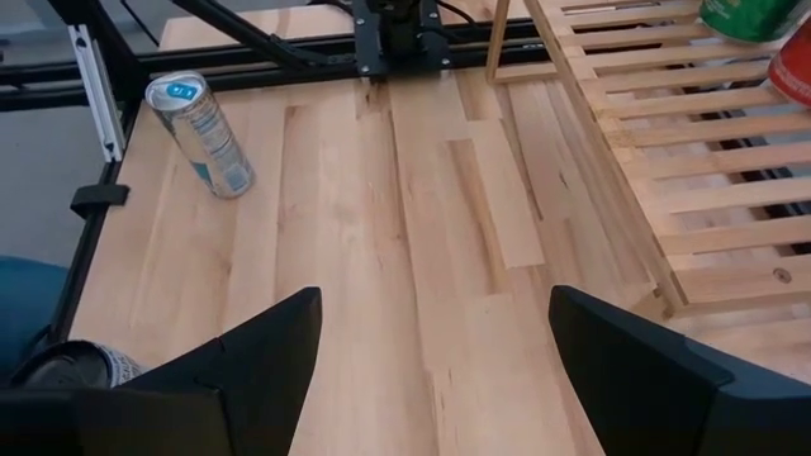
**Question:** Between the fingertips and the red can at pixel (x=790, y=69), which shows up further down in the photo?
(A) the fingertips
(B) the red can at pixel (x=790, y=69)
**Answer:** A

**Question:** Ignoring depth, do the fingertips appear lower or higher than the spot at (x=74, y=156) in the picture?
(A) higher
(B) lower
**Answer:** B

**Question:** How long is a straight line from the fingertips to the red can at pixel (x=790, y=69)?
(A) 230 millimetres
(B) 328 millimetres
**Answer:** B

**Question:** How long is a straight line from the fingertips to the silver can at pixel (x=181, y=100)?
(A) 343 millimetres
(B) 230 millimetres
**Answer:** A

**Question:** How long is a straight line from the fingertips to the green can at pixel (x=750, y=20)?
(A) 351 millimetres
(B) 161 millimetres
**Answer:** A

